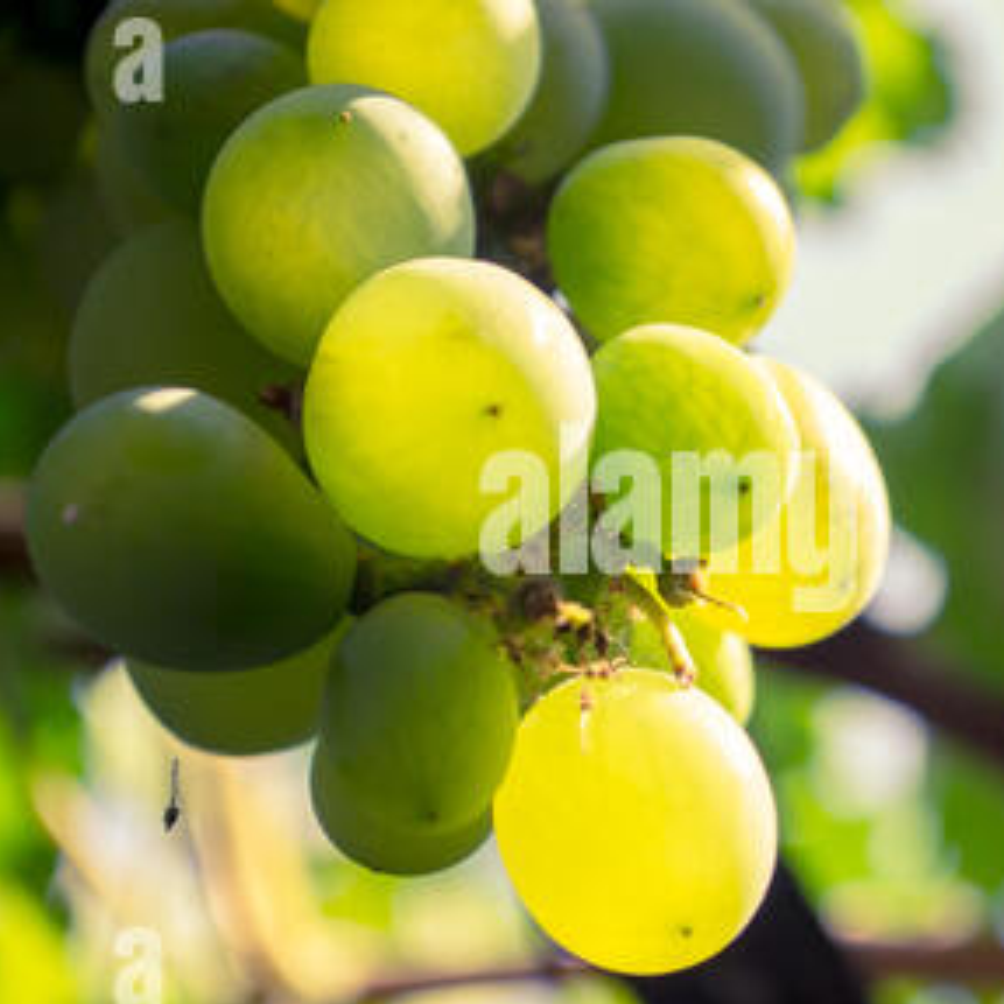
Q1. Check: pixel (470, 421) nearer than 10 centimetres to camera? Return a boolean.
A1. False

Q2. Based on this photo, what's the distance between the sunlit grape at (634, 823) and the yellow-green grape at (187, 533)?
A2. Approximately 3.0 centimetres.

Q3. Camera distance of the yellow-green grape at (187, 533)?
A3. Depth: 14.2 centimetres.

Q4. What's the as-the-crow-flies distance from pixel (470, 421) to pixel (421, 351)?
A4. About 0.5 centimetres.

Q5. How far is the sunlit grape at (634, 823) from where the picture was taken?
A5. I'd say 14.6 centimetres.

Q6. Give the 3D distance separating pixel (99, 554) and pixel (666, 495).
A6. Somewhere around 3.2 centimetres.

